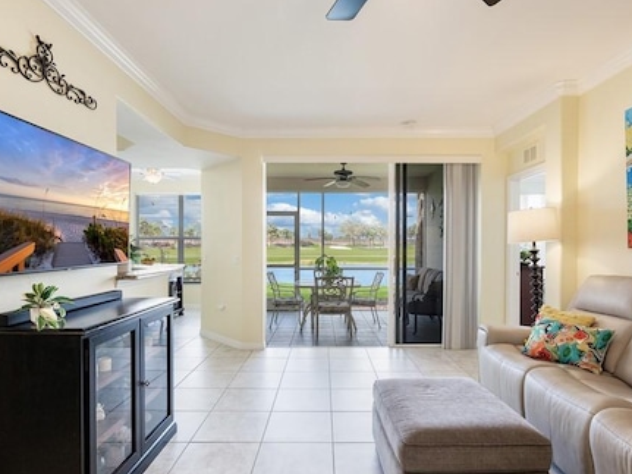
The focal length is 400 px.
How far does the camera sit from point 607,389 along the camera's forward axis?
2.17 metres

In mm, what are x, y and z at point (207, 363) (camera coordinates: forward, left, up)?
(4456, 1213, -1417)

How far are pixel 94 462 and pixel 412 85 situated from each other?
3503 mm

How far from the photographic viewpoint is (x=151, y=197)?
8516 millimetres

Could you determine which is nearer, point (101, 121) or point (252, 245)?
point (101, 121)

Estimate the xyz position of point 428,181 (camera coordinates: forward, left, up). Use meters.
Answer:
(5.29, -1.49, 0.73)

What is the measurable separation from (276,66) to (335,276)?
3580 millimetres

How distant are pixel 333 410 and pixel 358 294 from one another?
4818 millimetres

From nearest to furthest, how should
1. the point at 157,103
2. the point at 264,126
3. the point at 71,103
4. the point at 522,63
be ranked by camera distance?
the point at 71,103 → the point at 522,63 → the point at 157,103 → the point at 264,126

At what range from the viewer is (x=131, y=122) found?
3.57 metres

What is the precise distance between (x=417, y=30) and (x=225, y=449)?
300cm

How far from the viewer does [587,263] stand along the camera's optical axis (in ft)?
10.9

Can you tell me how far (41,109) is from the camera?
86.1 inches

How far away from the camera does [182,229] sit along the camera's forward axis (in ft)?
27.9

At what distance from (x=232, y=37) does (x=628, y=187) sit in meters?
2.99

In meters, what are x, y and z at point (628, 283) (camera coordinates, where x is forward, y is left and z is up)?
(2.66, -2.12, -0.32)

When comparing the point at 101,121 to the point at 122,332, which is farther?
the point at 101,121

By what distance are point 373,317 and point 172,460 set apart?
17.2 ft

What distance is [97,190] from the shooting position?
8.10 feet

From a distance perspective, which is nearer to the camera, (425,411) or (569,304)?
(425,411)

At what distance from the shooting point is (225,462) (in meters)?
2.38

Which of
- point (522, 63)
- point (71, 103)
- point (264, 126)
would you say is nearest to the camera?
point (71, 103)

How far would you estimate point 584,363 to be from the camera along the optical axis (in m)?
2.50
